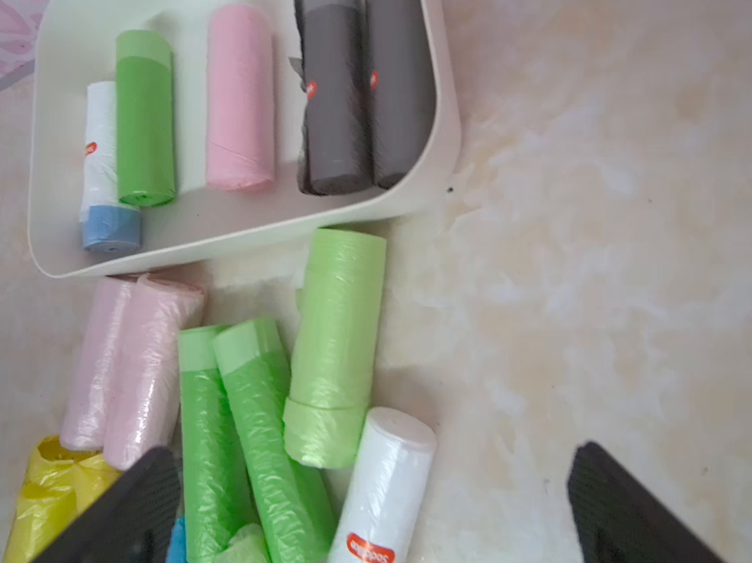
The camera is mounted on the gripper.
Operator: On the screen, which way vertically is the red label at column 364, row 550 from the grey roll at column 403, row 89? Up or down?
(a) up (b) down
Robot: (b)
Operator: Looking at the gripper camera image, is the pink roll at column 239, row 67 wider than 76 mm?
(a) Yes (b) No
Robot: (b)
Operator: Tell me whether the pink roll at column 239, row 67 is left or right of the red label at column 364, row 550 in the image.
(a) left (b) right
Robot: (a)
Operator: In the photo, is the pink roll at column 239, row 67 right or left of the grey roll at column 403, row 89?
(a) left (b) right
Robot: (a)
